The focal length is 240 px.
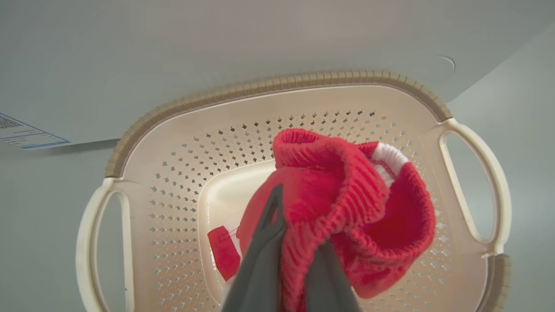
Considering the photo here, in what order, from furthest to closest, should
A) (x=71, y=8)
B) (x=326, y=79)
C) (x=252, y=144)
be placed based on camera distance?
(x=252, y=144) → (x=326, y=79) → (x=71, y=8)

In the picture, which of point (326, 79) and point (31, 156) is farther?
point (31, 156)

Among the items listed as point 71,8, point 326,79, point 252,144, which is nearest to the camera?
point 71,8

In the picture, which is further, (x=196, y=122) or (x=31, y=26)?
(x=196, y=122)

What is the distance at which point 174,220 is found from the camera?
254 millimetres

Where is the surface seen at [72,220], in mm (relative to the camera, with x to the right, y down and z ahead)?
(-243, 77, 286)

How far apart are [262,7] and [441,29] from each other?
0.14 meters

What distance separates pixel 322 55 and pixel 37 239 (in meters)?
0.38

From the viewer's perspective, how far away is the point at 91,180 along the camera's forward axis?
0.30m

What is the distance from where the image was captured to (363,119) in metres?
0.22

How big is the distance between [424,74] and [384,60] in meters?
0.07

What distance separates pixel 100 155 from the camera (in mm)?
304

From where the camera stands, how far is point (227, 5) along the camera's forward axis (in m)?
0.13

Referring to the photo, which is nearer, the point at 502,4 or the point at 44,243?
the point at 502,4

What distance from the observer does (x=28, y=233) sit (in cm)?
28.1

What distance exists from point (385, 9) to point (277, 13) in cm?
7.1

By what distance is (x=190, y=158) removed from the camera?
241 mm

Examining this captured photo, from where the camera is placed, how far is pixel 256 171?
0.30m

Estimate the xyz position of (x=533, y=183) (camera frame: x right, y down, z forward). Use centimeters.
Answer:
(36.1, 3.9, 31.0)

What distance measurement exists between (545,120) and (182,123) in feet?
1.73

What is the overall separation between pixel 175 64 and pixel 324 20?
0.11 metres

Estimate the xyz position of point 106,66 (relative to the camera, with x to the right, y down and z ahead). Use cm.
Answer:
(-11.7, -6.1, 16.2)

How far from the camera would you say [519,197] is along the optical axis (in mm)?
304
